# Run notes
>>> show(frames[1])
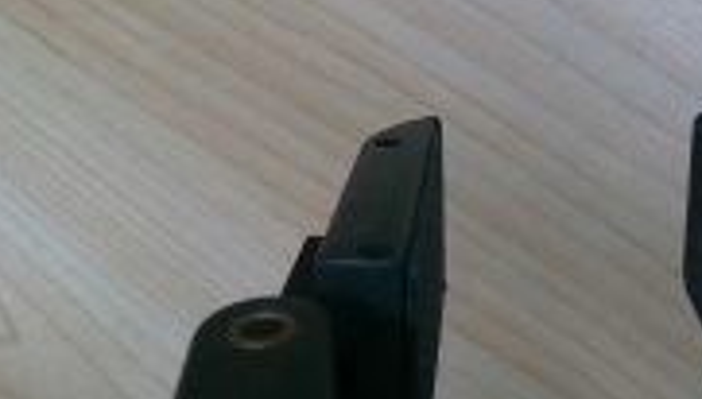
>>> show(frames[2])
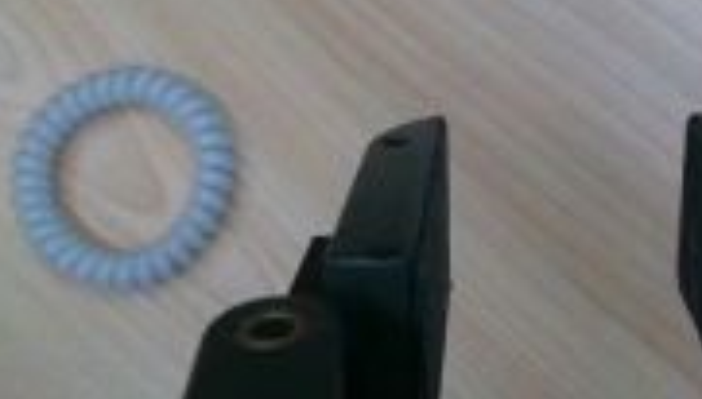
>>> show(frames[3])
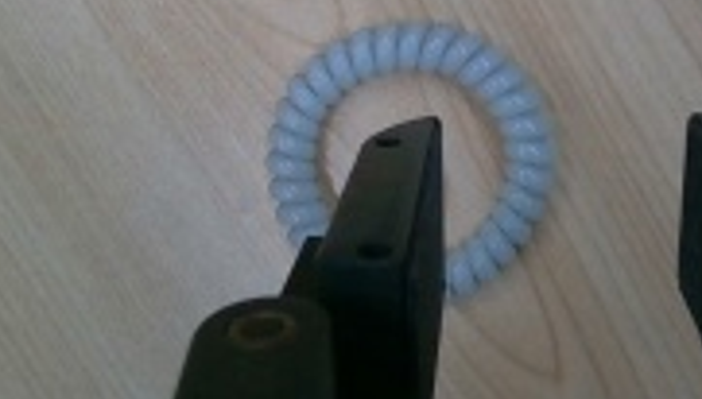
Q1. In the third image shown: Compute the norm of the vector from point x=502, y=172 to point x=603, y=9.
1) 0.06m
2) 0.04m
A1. 2) 0.04m

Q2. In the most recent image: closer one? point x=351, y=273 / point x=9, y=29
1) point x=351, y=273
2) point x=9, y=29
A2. 1) point x=351, y=273

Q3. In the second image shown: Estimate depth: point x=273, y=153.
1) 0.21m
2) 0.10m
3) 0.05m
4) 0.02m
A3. 1) 0.21m

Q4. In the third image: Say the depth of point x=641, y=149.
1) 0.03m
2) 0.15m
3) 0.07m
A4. 2) 0.15m

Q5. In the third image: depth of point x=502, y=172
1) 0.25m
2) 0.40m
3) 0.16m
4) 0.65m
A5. 3) 0.16m

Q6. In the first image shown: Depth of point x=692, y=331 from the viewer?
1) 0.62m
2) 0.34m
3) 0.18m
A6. 3) 0.18m

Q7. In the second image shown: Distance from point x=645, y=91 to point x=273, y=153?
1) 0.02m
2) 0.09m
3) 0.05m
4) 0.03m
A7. 2) 0.09m

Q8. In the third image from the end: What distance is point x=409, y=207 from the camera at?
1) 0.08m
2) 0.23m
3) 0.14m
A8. 1) 0.08m

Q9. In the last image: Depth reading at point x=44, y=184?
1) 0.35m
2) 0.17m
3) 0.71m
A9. 2) 0.17m

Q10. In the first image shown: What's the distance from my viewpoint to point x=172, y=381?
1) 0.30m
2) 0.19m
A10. 2) 0.19m

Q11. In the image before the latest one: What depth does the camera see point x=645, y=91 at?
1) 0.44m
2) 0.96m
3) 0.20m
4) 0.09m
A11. 3) 0.20m

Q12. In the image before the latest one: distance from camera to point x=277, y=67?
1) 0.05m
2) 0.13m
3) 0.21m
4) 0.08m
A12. 3) 0.21m

